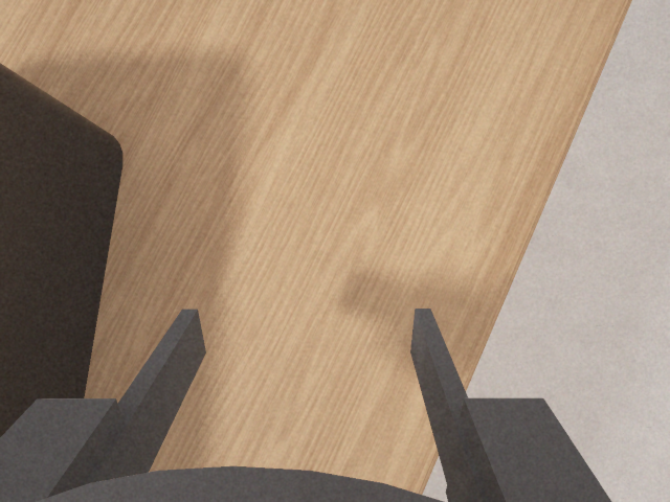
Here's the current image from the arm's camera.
Is pixel (92, 60) nearer the camera than pixel (523, 271), or is it the reverse?
pixel (92, 60)
What is the depth value of pixel (538, 133)? Use centimeters.
15.0 cm
How far away does pixel (519, 151) sit from the point where this was shot? Use centimeters.
15.0 cm
